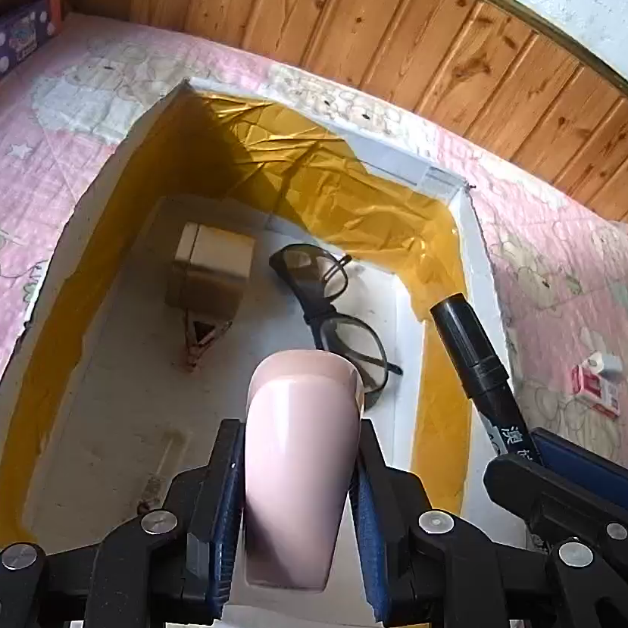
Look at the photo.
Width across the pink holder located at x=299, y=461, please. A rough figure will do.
Approximately 2 cm
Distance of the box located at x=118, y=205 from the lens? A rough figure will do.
Approximately 26 cm
